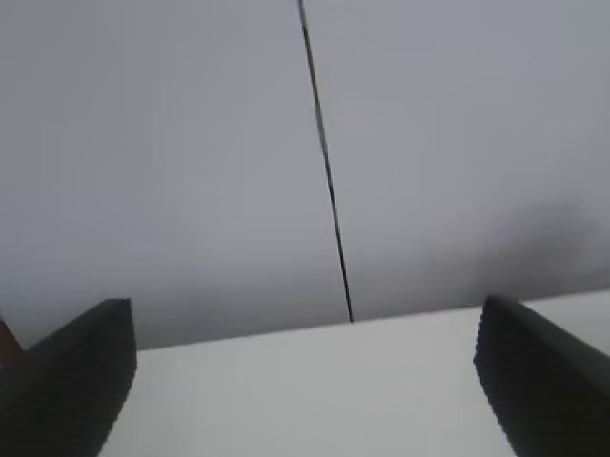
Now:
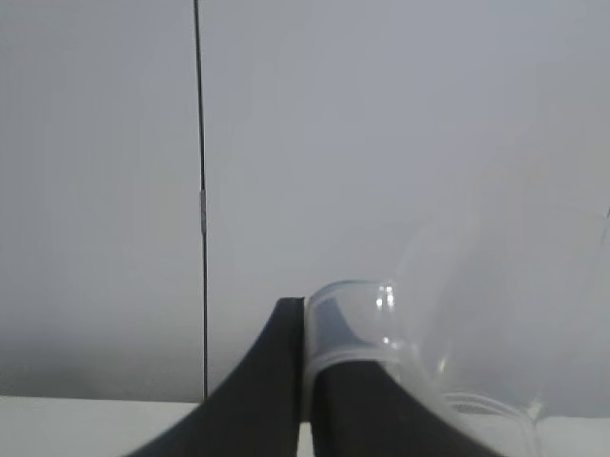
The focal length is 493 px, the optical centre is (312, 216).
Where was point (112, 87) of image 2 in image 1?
[218, 19]
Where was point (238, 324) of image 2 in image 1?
[375, 241]
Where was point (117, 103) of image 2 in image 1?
[226, 36]
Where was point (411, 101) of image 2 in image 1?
out of view
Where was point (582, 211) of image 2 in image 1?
out of view
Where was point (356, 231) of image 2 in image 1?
[493, 125]
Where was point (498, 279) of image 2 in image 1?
out of view
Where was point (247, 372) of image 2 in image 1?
on the gripper
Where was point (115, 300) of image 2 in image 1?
[253, 238]
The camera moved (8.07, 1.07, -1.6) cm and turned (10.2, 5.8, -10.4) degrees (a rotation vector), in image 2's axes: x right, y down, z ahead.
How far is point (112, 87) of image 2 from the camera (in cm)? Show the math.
Same point in image 1: (218, 19)
Lens distortion: small
Without the rotation = (218, 19) rotated by (-10.2, -5.8, 10.4) degrees = (200, 94)
Disparity in x = 200 − 112 = 88 px
Pixels from centre = 200 − 312 = -112 px
Depth = (focal length × move right − pixels from centre × move ahead) / disparity = (493 × 8.07 − (-112) × (-1.6)) / 88 = (3978.51 − 179.2) / 88 = 3799.31 / 88 = 43.2 cm
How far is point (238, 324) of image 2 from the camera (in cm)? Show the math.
Same point in image 1: (375, 241)
Lens distortion: small
Without the rotation = (375, 241) rotated by (-10.2, -5.8, 10.4) degrees = (312, 337)
Disparity in x = 312 − 238 = 74 px
Pixels from centre = 312 − 312 = 0 px
Depth = (focal length × move right − pixels from centre × move ahead) / disparity = (493 × 8.07 − 0 × (-1.6)) / 74 = (3978.51 − 0) / 74 = 3978.51 / 74 = 53.8 cm
